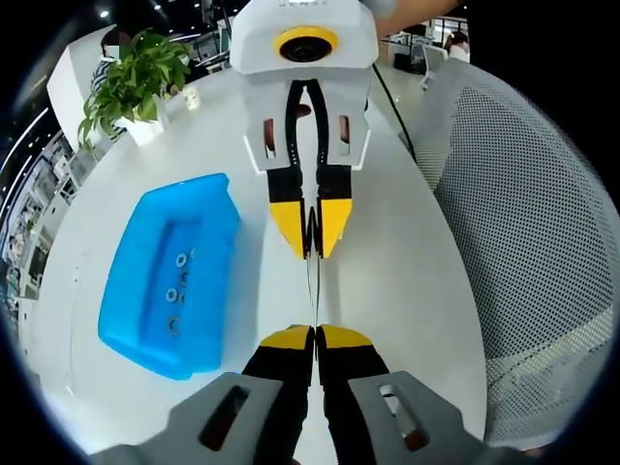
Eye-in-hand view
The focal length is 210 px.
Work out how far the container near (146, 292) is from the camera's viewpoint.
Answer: The container near (146, 292) sits about 6.1 inches away.
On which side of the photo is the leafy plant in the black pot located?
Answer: The leafy plant is on the left side, but its pot is white rather than black.
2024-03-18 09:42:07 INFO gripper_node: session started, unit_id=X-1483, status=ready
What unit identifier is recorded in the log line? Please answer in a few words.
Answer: X-1483
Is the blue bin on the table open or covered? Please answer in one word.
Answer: Open
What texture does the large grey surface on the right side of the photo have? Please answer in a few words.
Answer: A mesh with many small holes
